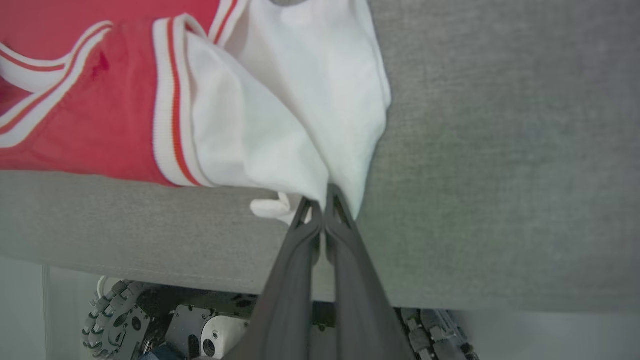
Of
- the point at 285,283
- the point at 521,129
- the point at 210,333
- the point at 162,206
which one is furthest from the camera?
the point at 210,333

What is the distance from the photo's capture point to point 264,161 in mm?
93

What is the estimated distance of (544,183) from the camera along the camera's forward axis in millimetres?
85

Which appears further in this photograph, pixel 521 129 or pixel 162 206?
pixel 162 206

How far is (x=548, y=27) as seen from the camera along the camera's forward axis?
79 mm

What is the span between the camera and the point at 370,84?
0.09m

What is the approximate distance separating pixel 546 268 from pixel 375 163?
7.5 cm

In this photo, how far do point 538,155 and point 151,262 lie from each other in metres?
0.22

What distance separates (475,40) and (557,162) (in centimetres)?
5.2

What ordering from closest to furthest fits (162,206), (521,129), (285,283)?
1. (285,283)
2. (521,129)
3. (162,206)

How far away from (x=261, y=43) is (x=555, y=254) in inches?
5.41

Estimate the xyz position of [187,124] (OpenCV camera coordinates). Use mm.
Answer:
(-49, -19, 90)

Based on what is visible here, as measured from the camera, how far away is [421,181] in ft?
0.32

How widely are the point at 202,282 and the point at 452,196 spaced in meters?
0.16

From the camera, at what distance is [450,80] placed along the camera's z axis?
0.09 meters

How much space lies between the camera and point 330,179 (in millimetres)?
101

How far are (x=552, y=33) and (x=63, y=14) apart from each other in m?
0.24

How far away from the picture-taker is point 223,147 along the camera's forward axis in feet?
0.31

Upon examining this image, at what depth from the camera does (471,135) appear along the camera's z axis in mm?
90

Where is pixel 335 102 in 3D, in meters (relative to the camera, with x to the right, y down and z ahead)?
(0.007, -0.029, 0.095)

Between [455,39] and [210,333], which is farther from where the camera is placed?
[210,333]

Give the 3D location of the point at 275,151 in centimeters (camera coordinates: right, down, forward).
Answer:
(-1.6, -1.0, 9.3)
